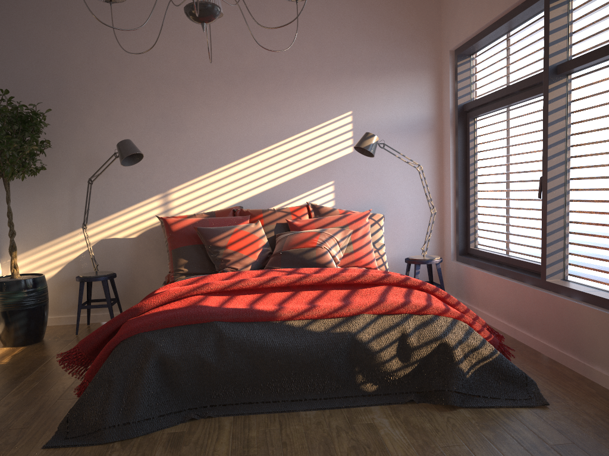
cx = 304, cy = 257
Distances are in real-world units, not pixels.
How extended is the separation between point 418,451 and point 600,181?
197cm

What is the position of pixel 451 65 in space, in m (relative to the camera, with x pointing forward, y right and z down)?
(4.81, 1.34, -1.75)

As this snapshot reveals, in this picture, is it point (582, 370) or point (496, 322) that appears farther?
point (496, 322)

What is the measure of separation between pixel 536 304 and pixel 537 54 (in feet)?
5.73

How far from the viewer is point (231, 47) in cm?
477

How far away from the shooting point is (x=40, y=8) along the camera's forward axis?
4570 millimetres

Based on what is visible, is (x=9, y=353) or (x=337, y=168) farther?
(x=337, y=168)

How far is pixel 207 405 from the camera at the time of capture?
108 inches

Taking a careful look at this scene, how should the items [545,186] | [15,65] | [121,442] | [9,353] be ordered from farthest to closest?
1. [15,65]
2. [9,353]
3. [545,186]
4. [121,442]

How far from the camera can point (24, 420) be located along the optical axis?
2768mm

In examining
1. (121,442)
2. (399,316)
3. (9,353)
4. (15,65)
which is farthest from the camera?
(15,65)

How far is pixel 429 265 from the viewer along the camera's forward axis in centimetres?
492

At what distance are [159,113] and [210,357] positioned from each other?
2.89m

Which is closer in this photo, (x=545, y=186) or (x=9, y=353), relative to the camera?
(x=545, y=186)

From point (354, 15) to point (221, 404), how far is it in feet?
12.4

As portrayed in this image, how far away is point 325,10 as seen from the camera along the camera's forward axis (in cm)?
482

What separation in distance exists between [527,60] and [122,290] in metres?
3.91

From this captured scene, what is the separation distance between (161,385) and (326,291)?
106 cm

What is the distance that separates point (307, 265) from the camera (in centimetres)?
394

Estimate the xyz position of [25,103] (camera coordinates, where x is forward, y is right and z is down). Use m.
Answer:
(4.65, -2.46, -1.36)

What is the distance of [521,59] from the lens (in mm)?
3888

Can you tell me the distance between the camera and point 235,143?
4.87 meters

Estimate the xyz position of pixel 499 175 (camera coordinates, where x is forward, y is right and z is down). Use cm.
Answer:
(434, 161, -67)
